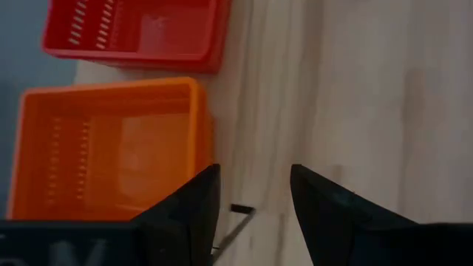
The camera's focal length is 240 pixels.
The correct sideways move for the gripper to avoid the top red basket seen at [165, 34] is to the right.
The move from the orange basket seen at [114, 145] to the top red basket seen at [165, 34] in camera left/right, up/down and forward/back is 8.1 cm right, 19.1 cm up and 1.3 cm forward.
